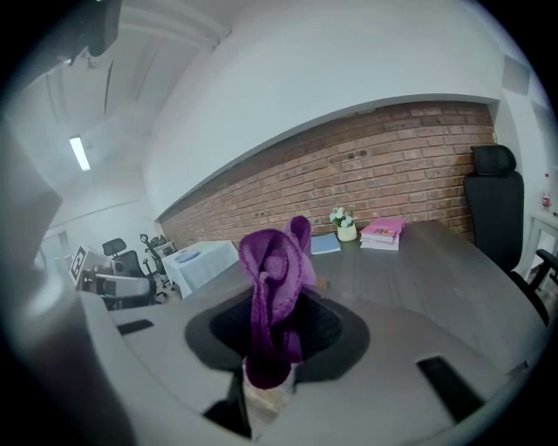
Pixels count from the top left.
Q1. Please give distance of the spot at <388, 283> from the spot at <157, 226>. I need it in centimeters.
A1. about 444.6 centimeters

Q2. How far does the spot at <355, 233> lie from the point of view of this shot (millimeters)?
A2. about 643 millimeters

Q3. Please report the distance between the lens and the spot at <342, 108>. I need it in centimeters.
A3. about 49.0 centimeters

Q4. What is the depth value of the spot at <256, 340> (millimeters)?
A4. about 76 millimeters

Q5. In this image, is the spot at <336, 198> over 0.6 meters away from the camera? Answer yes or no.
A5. yes

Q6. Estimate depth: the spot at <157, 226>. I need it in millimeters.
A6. about 2868 millimeters

